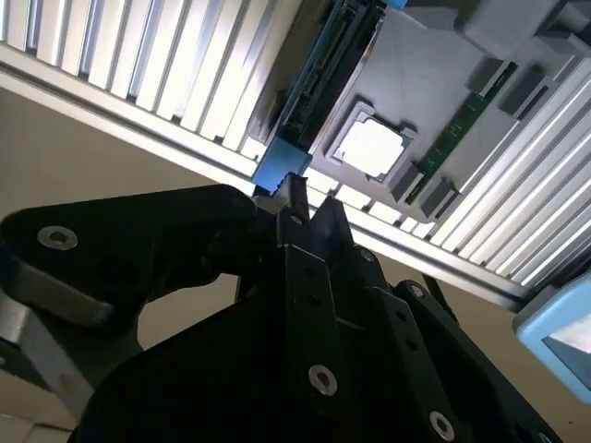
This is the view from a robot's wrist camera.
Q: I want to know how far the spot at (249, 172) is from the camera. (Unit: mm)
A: Approximately 349 millimetres.
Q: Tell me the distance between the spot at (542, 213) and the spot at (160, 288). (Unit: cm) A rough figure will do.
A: Approximately 40 centimetres.
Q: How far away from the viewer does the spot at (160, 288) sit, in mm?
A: Around 94 millimetres.
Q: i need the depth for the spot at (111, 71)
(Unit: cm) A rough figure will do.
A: The camera is 30 centimetres from the spot at (111, 71).
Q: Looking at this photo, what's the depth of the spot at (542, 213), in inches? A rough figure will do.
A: Looks like 15 inches.
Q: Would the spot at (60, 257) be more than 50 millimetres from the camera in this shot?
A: yes
